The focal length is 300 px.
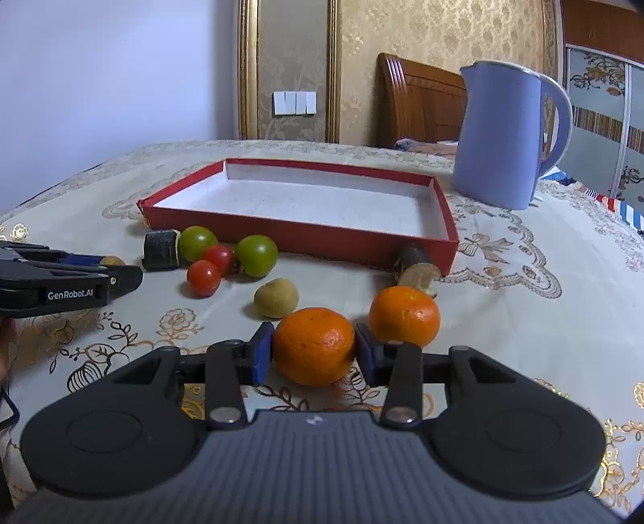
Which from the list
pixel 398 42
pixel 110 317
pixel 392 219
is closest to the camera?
pixel 110 317

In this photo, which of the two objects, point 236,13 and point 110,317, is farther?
point 236,13

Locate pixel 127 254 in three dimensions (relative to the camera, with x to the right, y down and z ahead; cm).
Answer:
(-19.1, 0.0, 26.6)

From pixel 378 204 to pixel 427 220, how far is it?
0.07 meters

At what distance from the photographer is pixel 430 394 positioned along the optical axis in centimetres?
13.6

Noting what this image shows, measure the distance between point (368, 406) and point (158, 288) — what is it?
0.18 m

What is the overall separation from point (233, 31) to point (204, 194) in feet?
2.90

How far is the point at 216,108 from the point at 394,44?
0.89m

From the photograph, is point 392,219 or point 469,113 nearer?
point 392,219

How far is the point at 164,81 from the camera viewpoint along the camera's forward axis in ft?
2.83

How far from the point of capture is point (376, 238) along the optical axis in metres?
0.24

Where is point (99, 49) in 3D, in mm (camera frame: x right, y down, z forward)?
(-756, -725, 658)

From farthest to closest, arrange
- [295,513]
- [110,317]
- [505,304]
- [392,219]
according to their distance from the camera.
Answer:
[392,219], [505,304], [110,317], [295,513]

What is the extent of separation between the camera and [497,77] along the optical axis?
333mm

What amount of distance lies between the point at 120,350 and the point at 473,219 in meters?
0.40

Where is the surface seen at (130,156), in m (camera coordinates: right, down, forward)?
(-0.531, -0.286, 0.720)

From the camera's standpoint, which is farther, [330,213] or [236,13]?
[236,13]

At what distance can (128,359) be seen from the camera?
0.15 m

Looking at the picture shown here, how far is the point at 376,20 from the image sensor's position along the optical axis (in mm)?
1048

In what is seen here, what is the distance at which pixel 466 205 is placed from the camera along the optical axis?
390 millimetres

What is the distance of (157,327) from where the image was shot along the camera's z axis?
183mm

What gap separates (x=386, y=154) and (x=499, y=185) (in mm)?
312

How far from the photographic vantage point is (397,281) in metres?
0.21
